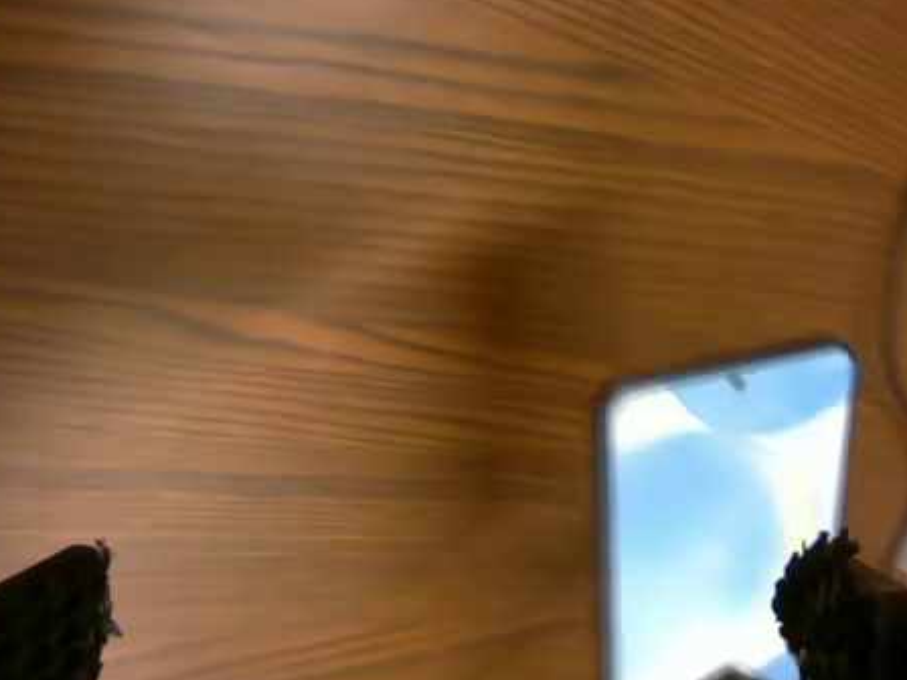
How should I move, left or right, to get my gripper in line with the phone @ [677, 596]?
right
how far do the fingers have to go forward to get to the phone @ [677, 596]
2.7in
